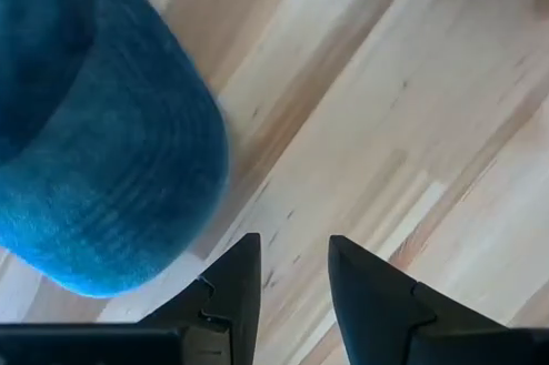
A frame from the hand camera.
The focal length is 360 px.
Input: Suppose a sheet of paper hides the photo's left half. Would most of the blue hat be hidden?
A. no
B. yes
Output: B. yes
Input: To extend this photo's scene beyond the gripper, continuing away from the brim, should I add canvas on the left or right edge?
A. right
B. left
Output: A. right
